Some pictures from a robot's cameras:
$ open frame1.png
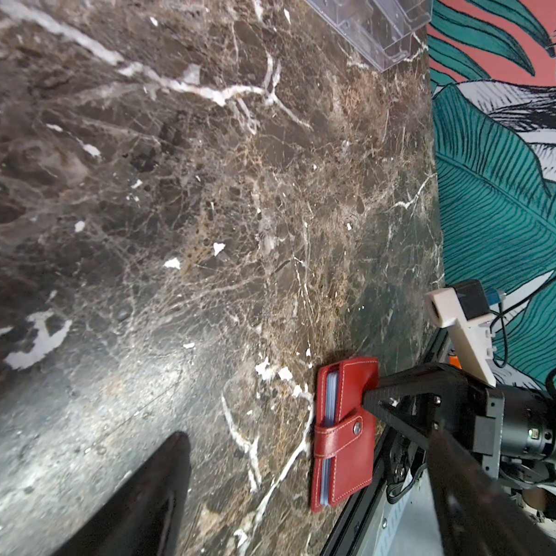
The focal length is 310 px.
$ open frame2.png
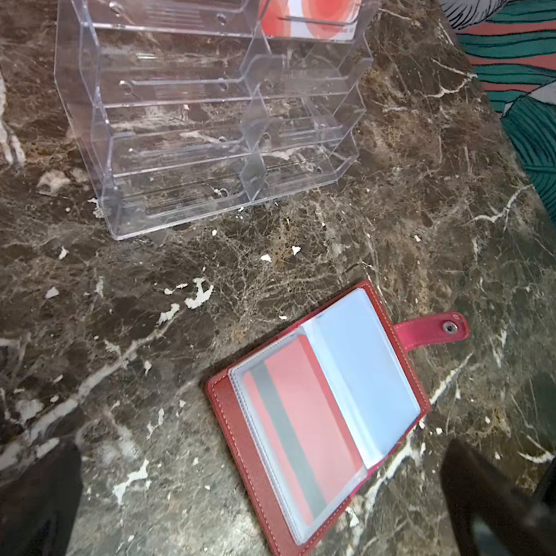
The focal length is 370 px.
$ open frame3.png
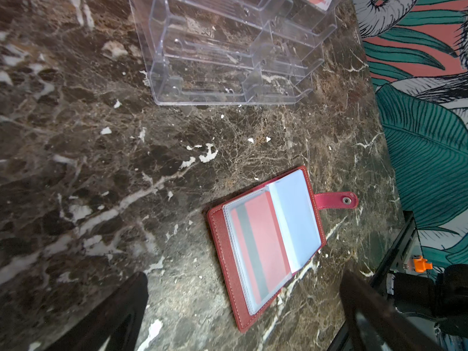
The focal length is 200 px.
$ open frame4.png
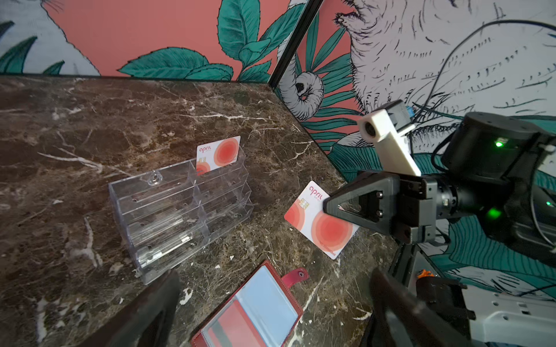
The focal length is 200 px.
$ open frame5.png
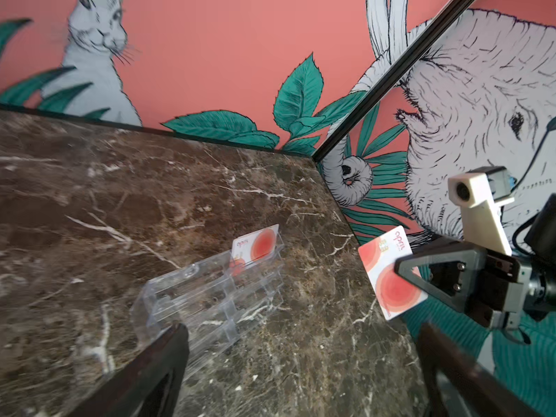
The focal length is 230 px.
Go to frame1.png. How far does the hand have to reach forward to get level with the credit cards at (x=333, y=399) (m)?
0.123 m.
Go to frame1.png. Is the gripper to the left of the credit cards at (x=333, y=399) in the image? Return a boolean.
True
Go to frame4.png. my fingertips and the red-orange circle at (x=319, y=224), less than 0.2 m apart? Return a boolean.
True
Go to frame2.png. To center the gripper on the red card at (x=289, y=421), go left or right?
Right.
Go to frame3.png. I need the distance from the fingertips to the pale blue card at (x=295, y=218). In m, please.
0.150 m.
